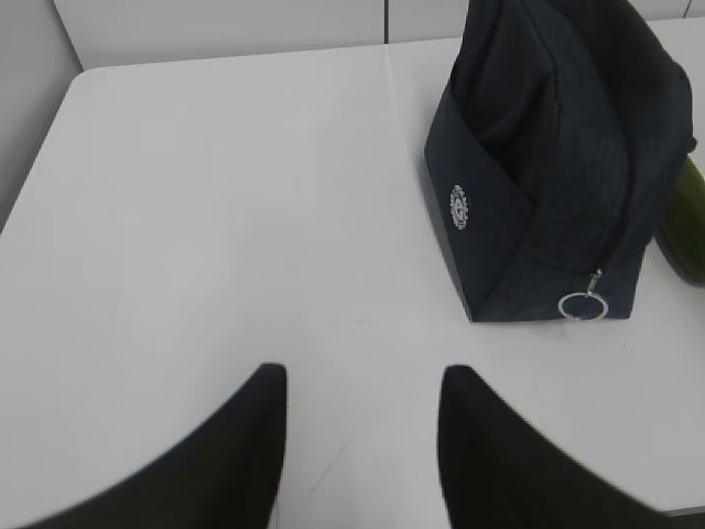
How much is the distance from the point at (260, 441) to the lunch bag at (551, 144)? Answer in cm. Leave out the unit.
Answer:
26.5
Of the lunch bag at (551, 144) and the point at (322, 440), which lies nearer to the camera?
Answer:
lunch bag at (551, 144)
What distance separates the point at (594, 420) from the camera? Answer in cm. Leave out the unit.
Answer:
35.7
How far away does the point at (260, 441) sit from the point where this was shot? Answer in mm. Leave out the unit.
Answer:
91
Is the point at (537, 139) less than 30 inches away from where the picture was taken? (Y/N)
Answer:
Y
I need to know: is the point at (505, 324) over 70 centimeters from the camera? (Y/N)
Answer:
N
